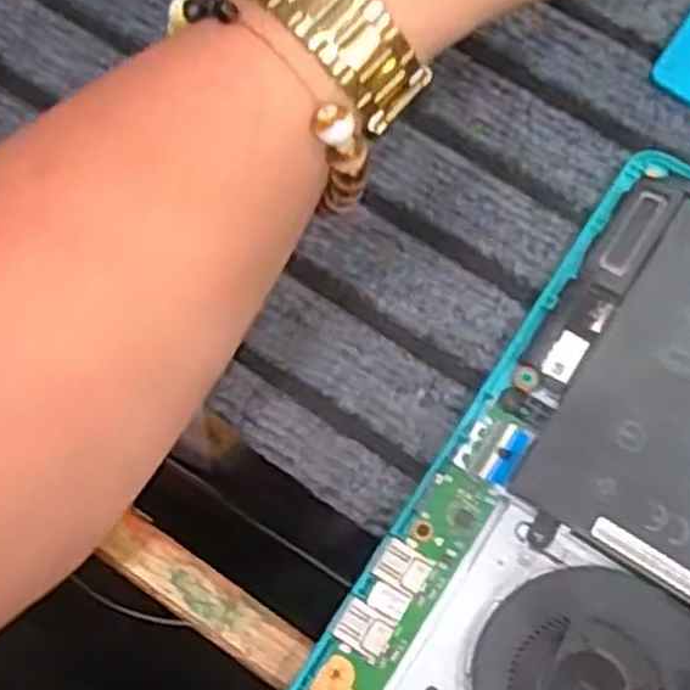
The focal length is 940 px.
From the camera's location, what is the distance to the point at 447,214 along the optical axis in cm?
32.8

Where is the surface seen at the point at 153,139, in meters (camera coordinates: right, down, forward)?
(-0.047, -0.051, 0.235)

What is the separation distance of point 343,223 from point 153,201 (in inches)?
4.13

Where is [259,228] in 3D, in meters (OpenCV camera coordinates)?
(-0.022, -0.031, 0.250)

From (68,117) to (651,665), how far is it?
0.223m

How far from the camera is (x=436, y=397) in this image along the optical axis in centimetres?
30.7

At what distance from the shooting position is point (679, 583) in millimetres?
278

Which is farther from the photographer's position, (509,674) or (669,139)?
(669,139)

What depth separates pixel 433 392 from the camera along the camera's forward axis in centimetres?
30.8

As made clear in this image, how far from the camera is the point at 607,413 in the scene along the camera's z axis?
0.295 meters

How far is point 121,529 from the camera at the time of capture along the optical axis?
29.3 centimetres

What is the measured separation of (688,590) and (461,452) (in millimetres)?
78

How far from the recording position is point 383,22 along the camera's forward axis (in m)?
0.243

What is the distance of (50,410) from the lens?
0.236 metres

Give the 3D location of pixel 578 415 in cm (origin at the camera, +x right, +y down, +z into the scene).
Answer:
(7.3, 2.2, 29.6)

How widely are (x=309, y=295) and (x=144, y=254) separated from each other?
0.094 metres

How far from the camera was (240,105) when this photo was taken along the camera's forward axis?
235 mm

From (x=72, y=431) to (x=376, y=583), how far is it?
102mm

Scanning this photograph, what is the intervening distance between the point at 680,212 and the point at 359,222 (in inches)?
4.20
